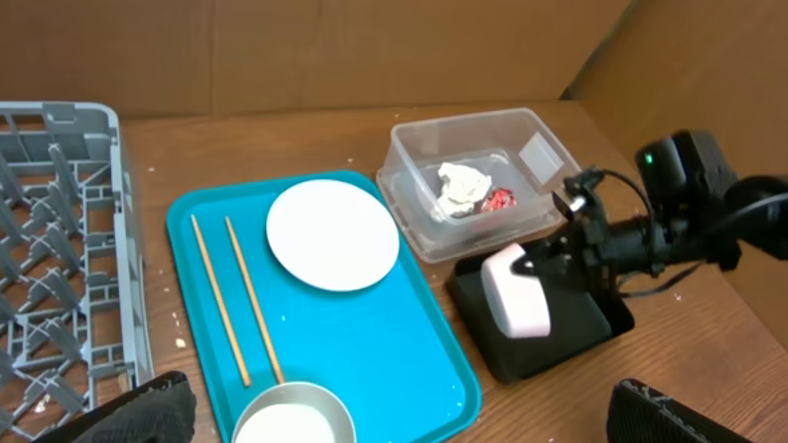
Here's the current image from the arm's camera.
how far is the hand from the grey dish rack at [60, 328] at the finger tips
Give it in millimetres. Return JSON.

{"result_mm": 414}

